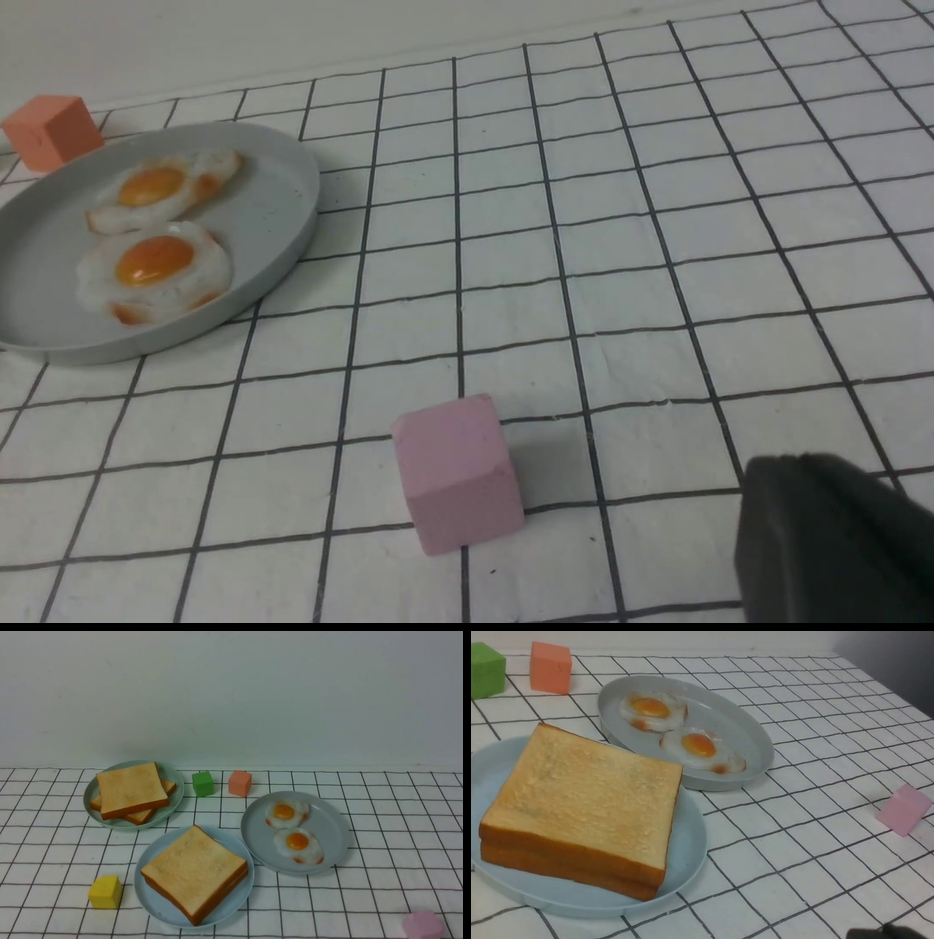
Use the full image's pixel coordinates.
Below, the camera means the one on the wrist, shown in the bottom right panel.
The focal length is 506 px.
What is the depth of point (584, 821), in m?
0.34
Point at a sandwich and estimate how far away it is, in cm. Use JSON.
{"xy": [577, 811], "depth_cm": 34.9}
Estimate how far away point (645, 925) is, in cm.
35.0
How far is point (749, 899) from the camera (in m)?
0.41
